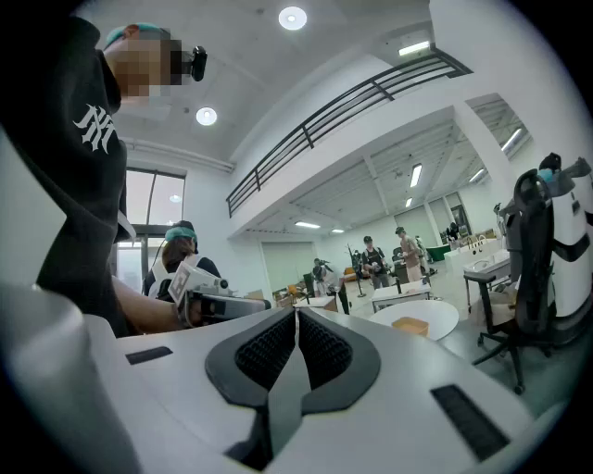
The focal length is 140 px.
How far away does the container @ (x=410, y=324) sit from the point where this was shot?
A: 0.52 m
B: 0.25 m
C: 0.12 m
D: 0.06 m
Answer: A
How far away does the spot at (x=226, y=130) sit from the point where this was shot?
A: 0.71 m
B: 3.27 m
C: 1.96 m
D: 1.18 m
Answer: B
How far away does the spot at (x=215, y=244) sit from the point where this was shot?
A: 3.45 m
B: 2.34 m
Answer: A
How far away does the spot at (x=424, y=224) sit from the point where this was shot?
A: 5.12 m
B: 2.36 m
Answer: A
